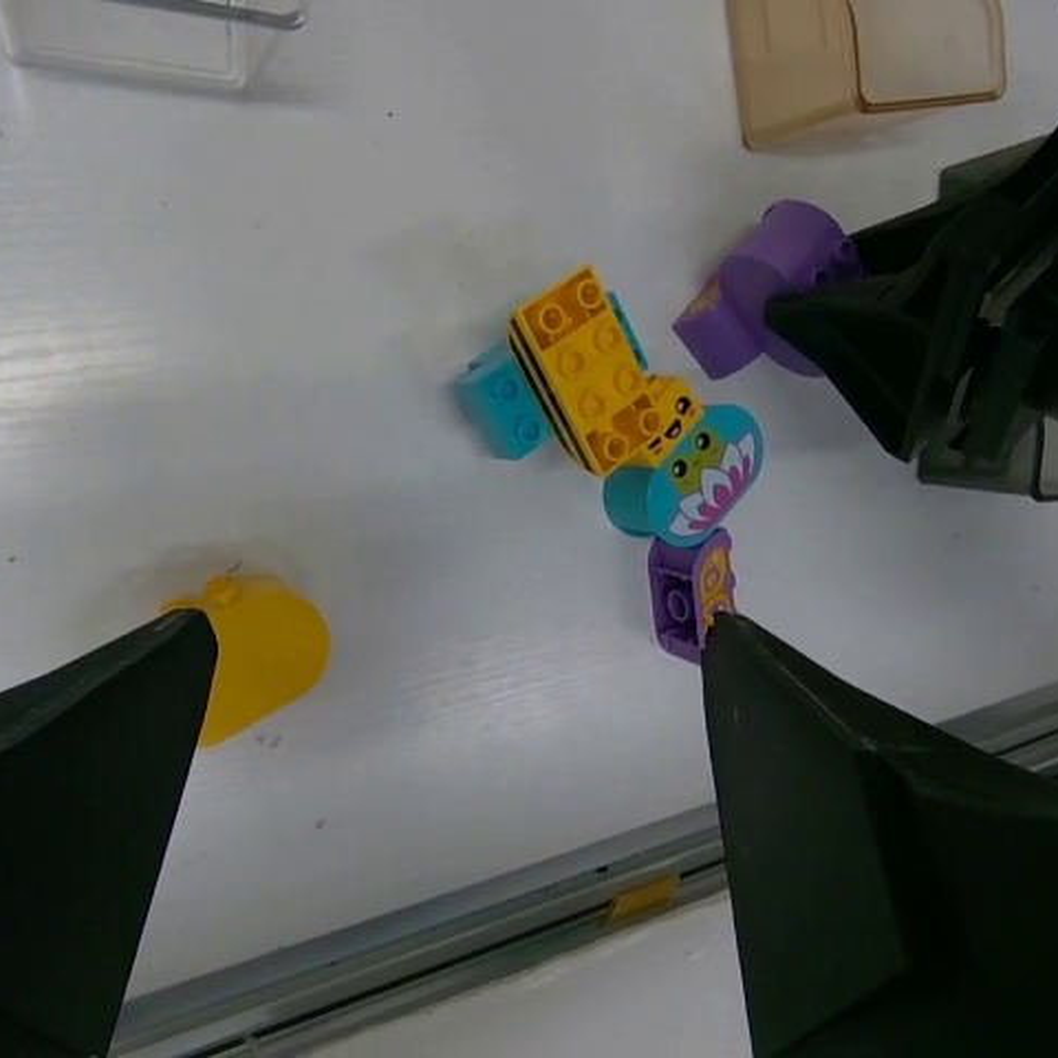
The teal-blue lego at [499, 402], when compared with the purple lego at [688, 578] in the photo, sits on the left.
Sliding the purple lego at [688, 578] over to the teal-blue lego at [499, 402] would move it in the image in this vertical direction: up.
